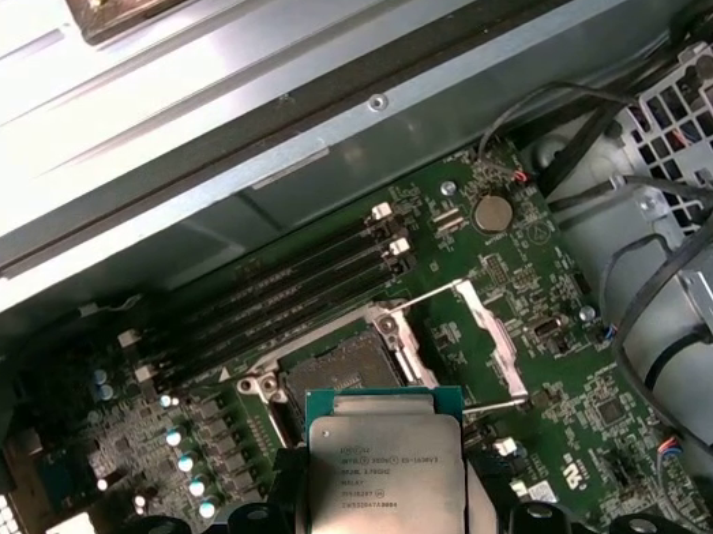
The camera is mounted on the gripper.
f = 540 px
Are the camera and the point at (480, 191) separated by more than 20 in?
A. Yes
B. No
B. No
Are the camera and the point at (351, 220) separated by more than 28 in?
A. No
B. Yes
A. No
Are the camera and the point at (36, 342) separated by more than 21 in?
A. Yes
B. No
B. No
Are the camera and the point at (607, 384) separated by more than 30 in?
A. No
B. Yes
A. No
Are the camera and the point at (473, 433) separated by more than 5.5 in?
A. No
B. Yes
B. Yes
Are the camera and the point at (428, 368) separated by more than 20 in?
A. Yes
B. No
B. No
